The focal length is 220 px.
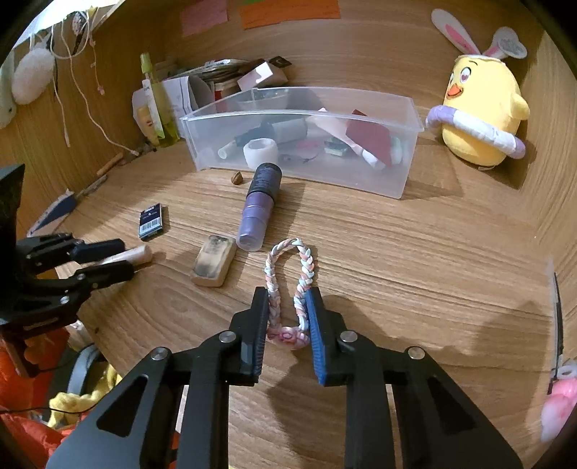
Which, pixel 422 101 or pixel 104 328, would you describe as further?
pixel 422 101

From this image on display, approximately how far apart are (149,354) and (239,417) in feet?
0.197

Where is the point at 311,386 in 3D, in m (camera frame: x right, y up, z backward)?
(0.014, -0.074, -0.094)

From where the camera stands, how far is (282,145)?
0.202 meters

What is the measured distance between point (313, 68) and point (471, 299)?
1.456ft

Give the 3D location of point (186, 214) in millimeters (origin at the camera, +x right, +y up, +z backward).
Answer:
(-99, 25, -209)

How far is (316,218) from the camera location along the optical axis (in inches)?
7.17

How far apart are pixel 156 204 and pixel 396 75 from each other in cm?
43.9

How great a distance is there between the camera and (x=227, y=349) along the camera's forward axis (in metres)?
0.070

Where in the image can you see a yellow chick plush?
(480, 112)

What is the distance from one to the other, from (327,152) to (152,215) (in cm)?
18.7

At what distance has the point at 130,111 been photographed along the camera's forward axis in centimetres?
38.4

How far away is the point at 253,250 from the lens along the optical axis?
16.3 centimetres

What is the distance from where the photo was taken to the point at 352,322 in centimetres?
11.7

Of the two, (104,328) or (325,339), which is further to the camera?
(104,328)

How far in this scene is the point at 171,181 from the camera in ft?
0.884

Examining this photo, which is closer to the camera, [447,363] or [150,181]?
[447,363]

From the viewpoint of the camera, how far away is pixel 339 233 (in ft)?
0.549

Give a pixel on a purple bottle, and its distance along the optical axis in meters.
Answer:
(258, 213), 0.165 meters

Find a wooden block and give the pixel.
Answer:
(213, 265)
